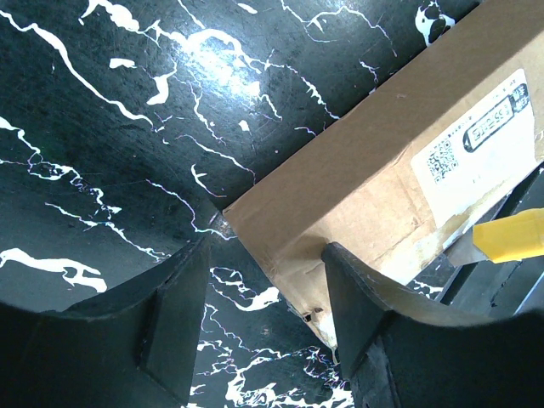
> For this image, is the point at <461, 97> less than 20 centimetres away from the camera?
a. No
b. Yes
b
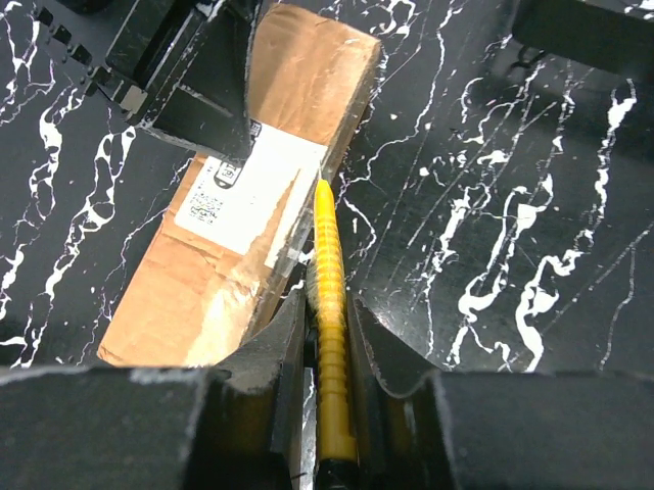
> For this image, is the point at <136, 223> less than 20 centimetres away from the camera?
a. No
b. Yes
a
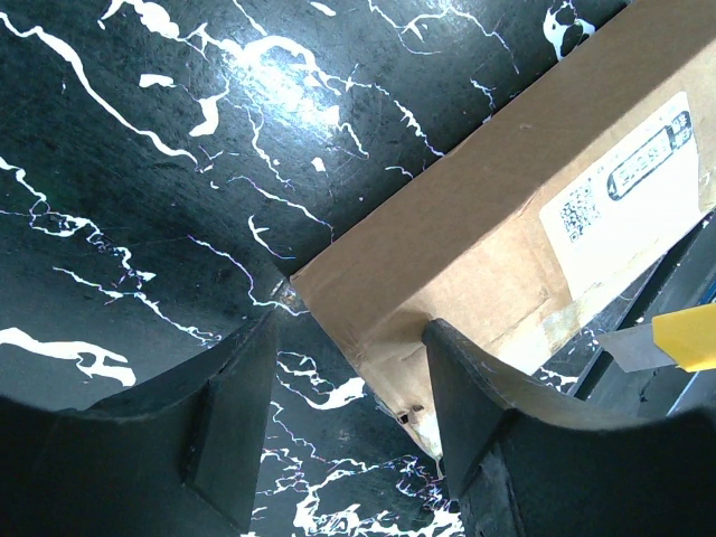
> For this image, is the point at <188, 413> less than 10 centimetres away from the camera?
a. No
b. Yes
b
